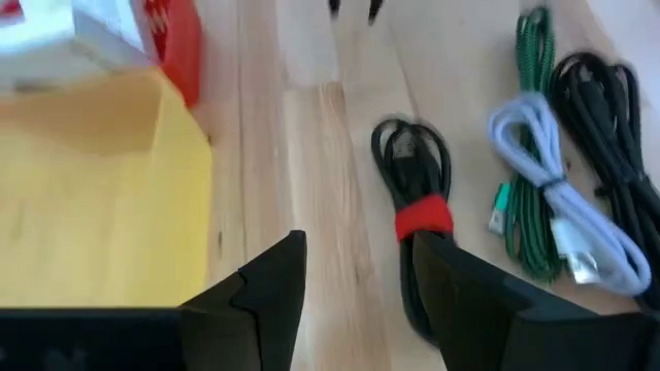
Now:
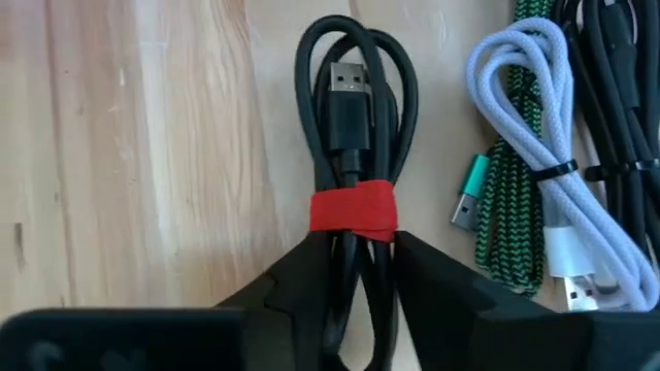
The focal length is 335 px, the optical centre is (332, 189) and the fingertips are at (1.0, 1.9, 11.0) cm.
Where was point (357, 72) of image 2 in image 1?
[409, 146]
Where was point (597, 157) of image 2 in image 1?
[600, 179]
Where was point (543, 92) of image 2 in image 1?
[536, 137]
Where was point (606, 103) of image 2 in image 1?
[592, 140]
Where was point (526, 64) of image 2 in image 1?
[523, 121]
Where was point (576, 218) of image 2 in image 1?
[570, 214]
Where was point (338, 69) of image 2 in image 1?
[397, 146]
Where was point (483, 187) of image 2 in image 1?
[507, 203]
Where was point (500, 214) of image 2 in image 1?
[521, 219]
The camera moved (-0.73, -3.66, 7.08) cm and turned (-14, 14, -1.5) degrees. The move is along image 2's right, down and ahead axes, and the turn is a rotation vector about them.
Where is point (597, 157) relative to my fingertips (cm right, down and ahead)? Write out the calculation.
Match in image 1: (600, 179)
Lens distortion: small
Corrected for the turn = (600, 179) rotated by (14, -14, 1.5) degrees = (493, 107)
Parallax in x = 493 - 597 = -104 px
Pixels from centre = 493 - 332 = 161 px
Depth = (focal length × move right - pixels from centre × move ahead) / parallax = (335 × (-0.73) - 161 × 7.08) / (-104) = (-244.55 - 1139.88) / (-104) = -1384.43 / (-104) = 13.3 cm
Right of the camera ≈ 10.7 cm
Down from the camera ≈ -1.3 cm
Offset = (right, down, depth) - fingertips = (10.7, -1.3, 13.3) - (1.0, 1.9, 11.0) = (9.7, -3.2, 2.3) cm
If I closed now, would that point be between the fingertips? no
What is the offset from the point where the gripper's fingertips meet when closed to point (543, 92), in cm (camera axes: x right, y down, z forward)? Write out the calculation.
Match in image 1: (536, 137)
Lens distortion: small
Corrected for the turn = (536, 137) rotated by (14, -14, 1.5) degrees = (448, 63)
Parallax in x = 448 - 543 = -95 px
Pixels from centre = 448 - 332 = 116 px
Depth = (focal length × move right - pixels from centre × move ahead) / parallax = (335 × (-0.73) - 116 × 7.08) / (-95) = (-244.55 - 821.28) / (-95) = -1065.83 / (-95) = 11.2 cm
Right of the camera = (x - centre x) × depth / focal length = (543 - 332) × 11.2 / 335 = 7.1 cm
Down from the camera = (y - centre y) × depth / focal length = (92 - 189) × 11.2 / 335 = -3.2 cm
Offset = (right, down, depth) - fingertips = (7.1, -3.2, 11.2) - (1.0, 1.9, 11.0) = (6.1, -5.1, 0.2) cm
If I closed now, would that point be between the fingertips? no
